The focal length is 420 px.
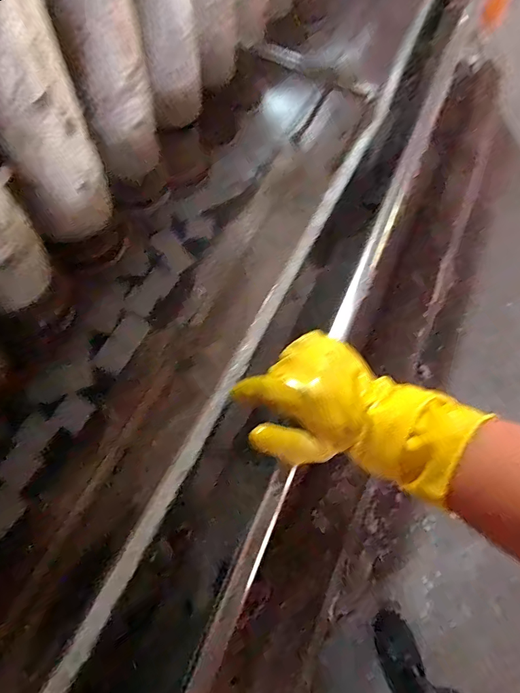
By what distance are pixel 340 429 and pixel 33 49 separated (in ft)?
1.420

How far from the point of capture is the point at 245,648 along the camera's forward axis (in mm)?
902

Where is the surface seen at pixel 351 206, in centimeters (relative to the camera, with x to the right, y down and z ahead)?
(25.9, -39.6, 117.8)

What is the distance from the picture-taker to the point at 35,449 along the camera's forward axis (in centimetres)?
56.3

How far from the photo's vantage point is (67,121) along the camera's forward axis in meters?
0.438

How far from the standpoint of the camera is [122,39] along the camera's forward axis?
45.6 cm

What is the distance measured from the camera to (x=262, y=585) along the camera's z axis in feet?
3.181

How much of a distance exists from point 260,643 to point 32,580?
59.3 cm

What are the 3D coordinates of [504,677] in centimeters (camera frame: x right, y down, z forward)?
(52.9, 71.4, 94.3)

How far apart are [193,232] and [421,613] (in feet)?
3.289

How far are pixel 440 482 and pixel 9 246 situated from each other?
1.494 feet

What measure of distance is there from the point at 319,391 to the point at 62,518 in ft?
1.333

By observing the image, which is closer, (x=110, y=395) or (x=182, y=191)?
(x=110, y=395)

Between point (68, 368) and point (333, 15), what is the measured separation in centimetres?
93.6

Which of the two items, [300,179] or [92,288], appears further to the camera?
[300,179]

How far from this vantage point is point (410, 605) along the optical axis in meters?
1.027

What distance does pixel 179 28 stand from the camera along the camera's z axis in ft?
1.800

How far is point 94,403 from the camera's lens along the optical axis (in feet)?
2.003

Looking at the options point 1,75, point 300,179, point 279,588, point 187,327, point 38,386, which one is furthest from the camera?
point 279,588

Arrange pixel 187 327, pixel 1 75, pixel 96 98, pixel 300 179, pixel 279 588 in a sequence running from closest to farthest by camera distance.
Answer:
pixel 1 75 < pixel 96 98 < pixel 187 327 < pixel 300 179 < pixel 279 588

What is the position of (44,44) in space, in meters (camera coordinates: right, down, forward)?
(-0.198, -0.278, 0.381)

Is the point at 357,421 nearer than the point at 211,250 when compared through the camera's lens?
Yes

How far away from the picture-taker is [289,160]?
0.785m
